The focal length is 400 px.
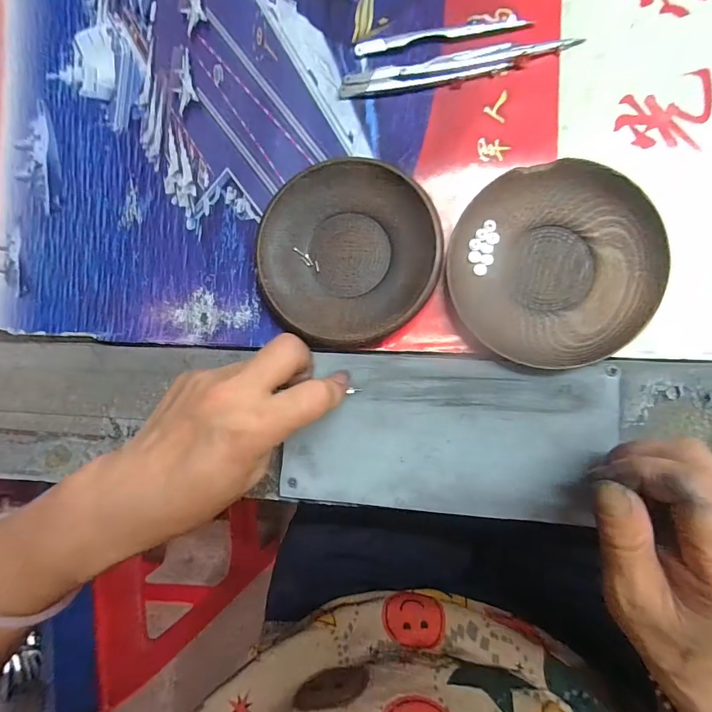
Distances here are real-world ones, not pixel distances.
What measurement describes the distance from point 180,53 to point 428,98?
0.180m

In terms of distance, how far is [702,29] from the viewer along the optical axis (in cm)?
23.0

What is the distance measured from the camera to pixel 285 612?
39.2 cm

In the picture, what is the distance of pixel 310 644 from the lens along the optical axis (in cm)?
27.9

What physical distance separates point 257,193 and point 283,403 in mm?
156

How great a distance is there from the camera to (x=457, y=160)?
0.817 ft

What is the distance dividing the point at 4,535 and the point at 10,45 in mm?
354

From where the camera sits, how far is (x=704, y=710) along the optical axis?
19.8 centimetres

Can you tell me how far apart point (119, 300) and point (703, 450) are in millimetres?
352

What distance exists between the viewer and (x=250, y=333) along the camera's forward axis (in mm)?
266

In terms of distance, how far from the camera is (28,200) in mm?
297

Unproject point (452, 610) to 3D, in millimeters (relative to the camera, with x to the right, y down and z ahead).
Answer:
(77, 202, 314)

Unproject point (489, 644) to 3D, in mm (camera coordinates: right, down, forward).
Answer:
(98, 212, 292)

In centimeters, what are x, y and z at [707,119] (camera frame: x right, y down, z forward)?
(20.3, -13.6, 22.8)

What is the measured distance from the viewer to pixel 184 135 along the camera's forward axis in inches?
10.92

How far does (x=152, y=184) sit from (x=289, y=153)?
10.2 cm

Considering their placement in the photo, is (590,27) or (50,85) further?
(50,85)

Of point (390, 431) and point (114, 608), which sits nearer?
point (390, 431)

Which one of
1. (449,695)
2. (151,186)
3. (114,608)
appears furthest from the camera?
(114,608)

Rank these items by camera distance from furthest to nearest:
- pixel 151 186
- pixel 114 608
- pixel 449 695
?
pixel 114 608 > pixel 151 186 > pixel 449 695

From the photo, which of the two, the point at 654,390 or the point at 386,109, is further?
the point at 386,109

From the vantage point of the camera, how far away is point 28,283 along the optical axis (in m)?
0.298

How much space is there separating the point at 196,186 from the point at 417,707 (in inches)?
13.68
